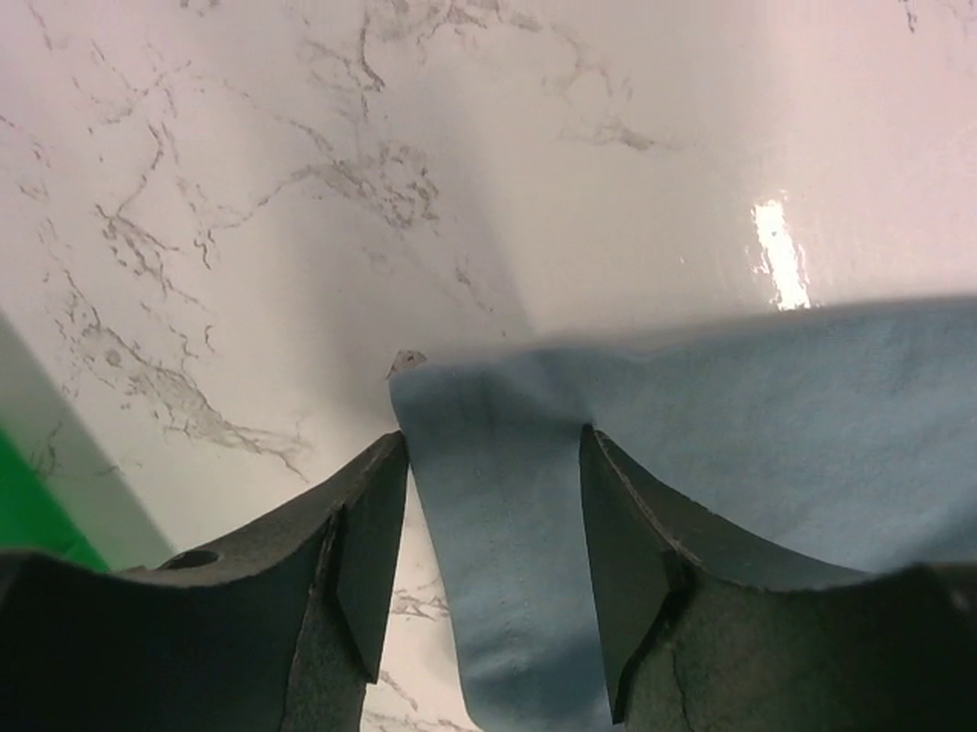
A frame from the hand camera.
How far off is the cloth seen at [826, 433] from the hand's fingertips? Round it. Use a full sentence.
The cloth seen at [826, 433] is located 0.09 metres from the end effector's fingertips.
